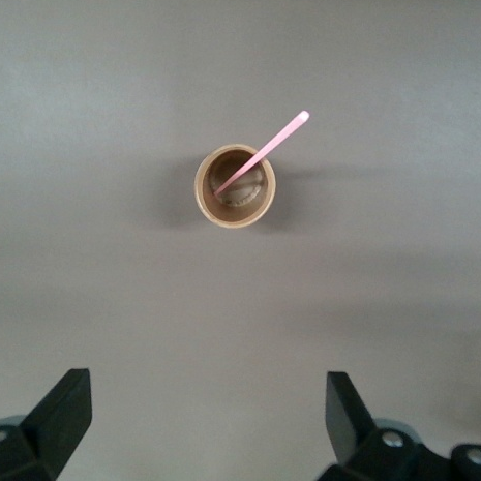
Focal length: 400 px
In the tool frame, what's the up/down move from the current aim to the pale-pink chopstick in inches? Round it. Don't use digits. up five inches
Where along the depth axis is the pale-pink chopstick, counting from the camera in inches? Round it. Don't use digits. thirteen inches
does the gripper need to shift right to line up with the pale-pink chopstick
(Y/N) Y
